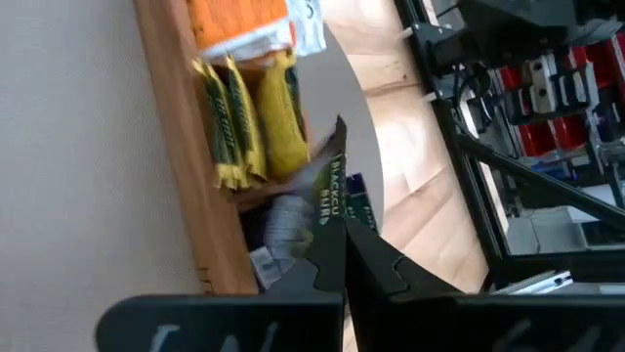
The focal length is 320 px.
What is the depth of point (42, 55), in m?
0.159
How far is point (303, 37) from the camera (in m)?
0.194
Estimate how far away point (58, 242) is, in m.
0.147
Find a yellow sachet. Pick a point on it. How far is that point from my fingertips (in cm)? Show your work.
Where the fingertips would meet: at (344, 234), depth ≈ 11.0 cm
Yellow sachet: at (280, 118), depth ≈ 17.8 cm
Ahead = object depth - fingertip depth = 17.8 - 11.0 = 6.8 cm
Right of the fingertips ≈ -2.9 cm
Down from the fingertips ≈ -5.3 cm
Distance = √(ahead² + right² + down²) = √(6.8² + (-2.9)² + (-5.3)²) = 9.1 cm
